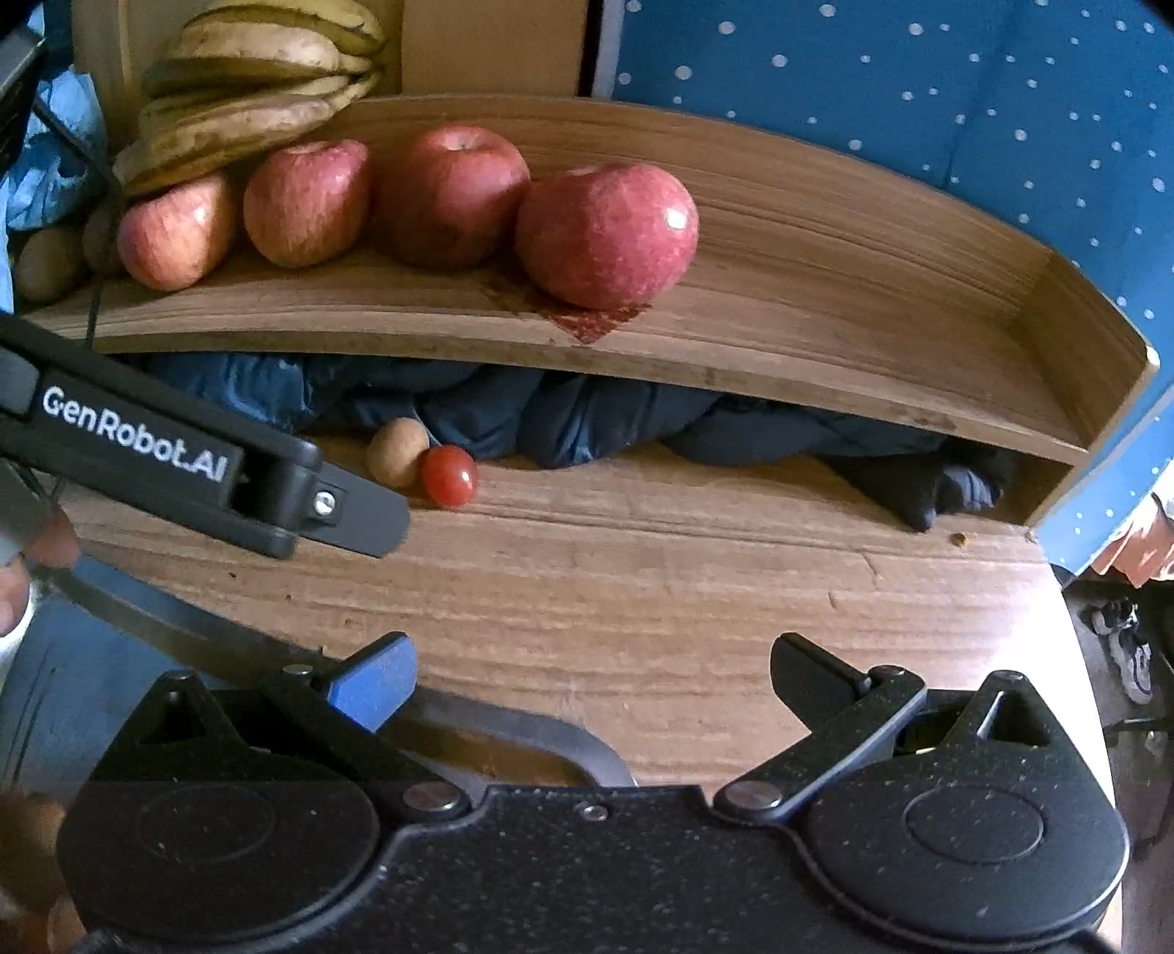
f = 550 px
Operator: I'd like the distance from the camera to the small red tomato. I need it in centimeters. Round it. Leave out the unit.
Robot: 21
